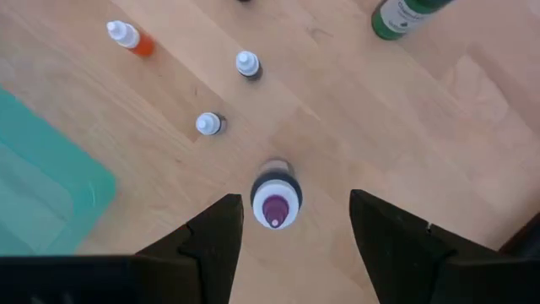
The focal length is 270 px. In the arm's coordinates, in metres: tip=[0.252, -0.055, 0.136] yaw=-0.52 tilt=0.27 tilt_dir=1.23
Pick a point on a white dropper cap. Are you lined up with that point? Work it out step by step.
White dropper cap: pixel (208, 122)
Spot straight below the gripper: (290, 156)
Error right in the image ≈ -0.065 m
Error up in the image ≈ 0.032 m
Image right, in the arm's axes = (cos(yaw), sin(yaw)) = (cos(-0.52), sin(-0.52)) = (0.868, -0.497)
Image up, in the arm's axes = (-sin(yaw), cos(yaw)) = (0.497, 0.868)
Move = error right × image right + error up × image up = -0.065 × (0.868, -0.497) + 0.032 × (0.497, 0.868) = (-0.041, 0.060) m
Target = tip + move = (0.252, -0.055) + (-0.041, 0.060) = (0.211, 0.005) m
Length of the move = √((-0.041)² + 0.060²) = 0.073 m
Lined up (within 0.02 m)? 0.073 ≥ 0.02, so no
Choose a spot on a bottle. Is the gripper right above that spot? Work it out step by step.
Bottle: pixel (133, 39)
Spot straight below the gripper: (290, 156)
Error right in the image ≈ -0.127 m
Error up in the image ≈ 0.099 m
Image right, in the arm's axes = (cos(yaw), sin(yaw)) = (cos(-0.52), sin(-0.52)) = (0.868, -0.497)
Image up, in the arm's axes = (-sin(yaw), cos(yaw)) = (0.497, 0.868)
Move = error right × image right + error up × image up = -0.127 × (0.868, -0.497) + 0.099 × (0.497, 0.868) = (-0.061, 0.149) m
Target = tip + move = (0.252, -0.055) + (-0.061, 0.149) = (0.191, 0.094) m
Length of the move = √((-0.061)² + 0.149²) = 0.161 m
Lined up (within 0.02 m)? 0.161 ≥ 0.02, so no
